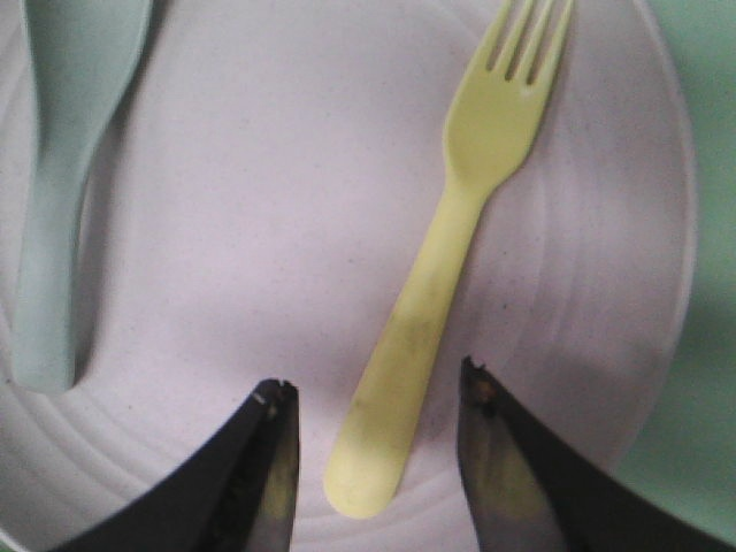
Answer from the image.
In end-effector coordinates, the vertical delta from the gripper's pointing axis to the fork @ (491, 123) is fifty-one millimetres up.
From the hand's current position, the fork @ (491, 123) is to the right.
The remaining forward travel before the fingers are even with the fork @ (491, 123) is sixty-seven millimetres.
